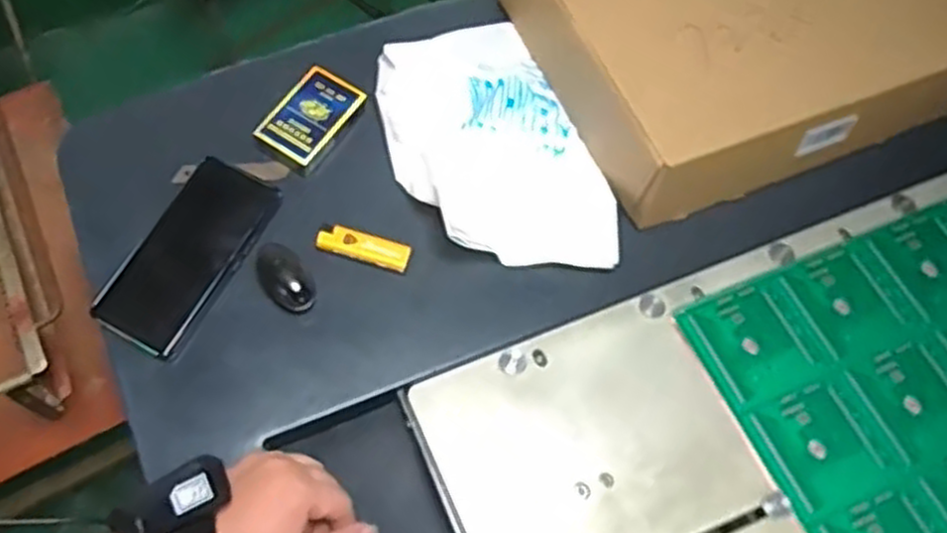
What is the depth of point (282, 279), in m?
0.598
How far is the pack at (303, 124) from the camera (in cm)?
67.3
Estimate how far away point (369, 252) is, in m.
0.629
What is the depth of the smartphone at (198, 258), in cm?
62.9
